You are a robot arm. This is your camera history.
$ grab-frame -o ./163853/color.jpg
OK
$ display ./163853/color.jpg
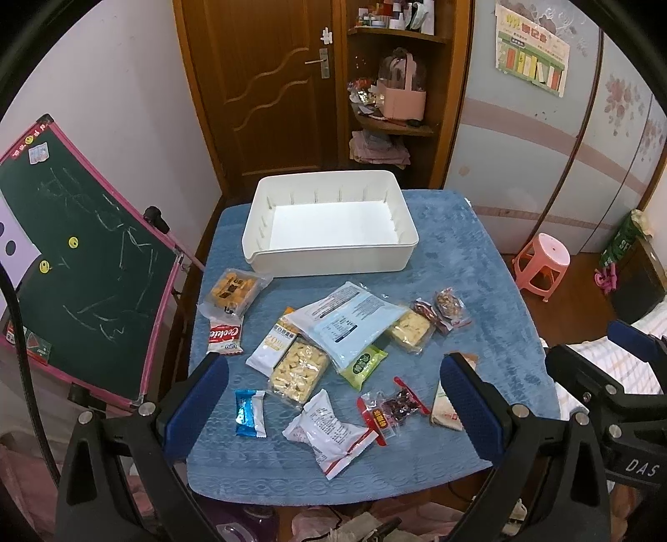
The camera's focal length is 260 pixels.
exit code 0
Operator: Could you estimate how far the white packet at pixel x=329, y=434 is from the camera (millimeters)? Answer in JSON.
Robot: {"result_mm": 290}
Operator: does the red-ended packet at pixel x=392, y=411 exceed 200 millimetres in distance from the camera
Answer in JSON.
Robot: {"result": true}
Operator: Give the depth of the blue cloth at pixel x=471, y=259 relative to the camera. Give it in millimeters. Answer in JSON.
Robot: {"result_mm": 508}
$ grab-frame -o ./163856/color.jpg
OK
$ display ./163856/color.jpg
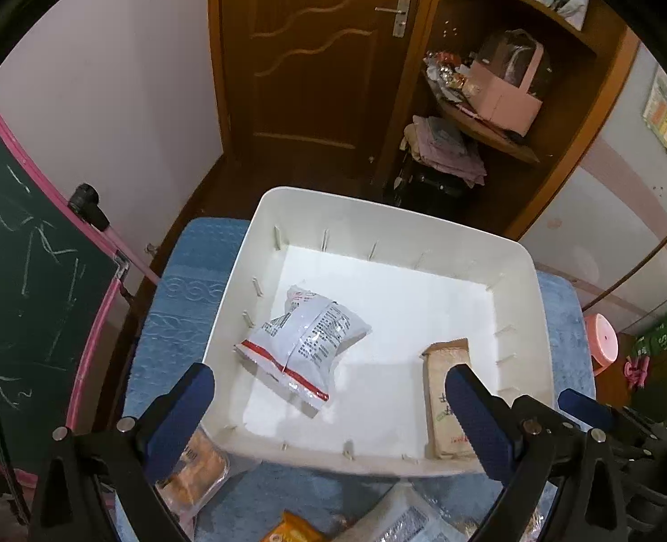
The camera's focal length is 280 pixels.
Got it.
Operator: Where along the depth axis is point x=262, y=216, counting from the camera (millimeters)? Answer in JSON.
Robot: {"result_mm": 270}
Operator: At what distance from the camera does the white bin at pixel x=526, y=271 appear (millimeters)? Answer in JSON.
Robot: {"result_mm": 274}
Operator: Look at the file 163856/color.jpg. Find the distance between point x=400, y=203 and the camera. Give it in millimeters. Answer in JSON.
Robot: {"result_mm": 1094}
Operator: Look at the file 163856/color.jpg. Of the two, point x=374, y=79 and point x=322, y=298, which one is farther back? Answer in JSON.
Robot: {"result": "point x=374, y=79"}
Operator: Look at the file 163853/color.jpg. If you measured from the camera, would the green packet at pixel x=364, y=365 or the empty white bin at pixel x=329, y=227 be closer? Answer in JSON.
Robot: {"result": "green packet"}
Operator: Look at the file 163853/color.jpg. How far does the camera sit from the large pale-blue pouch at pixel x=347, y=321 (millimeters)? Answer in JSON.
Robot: {"result_mm": 378}
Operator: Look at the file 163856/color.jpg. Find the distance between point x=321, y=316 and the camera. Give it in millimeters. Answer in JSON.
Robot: {"result_mm": 241}
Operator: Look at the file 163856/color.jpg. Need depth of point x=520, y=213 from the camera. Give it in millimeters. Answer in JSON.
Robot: {"result_mm": 667}
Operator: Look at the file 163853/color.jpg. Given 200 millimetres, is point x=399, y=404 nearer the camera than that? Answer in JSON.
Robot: {"result": false}
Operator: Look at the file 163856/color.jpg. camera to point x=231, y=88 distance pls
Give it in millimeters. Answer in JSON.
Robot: {"result_mm": 1078}
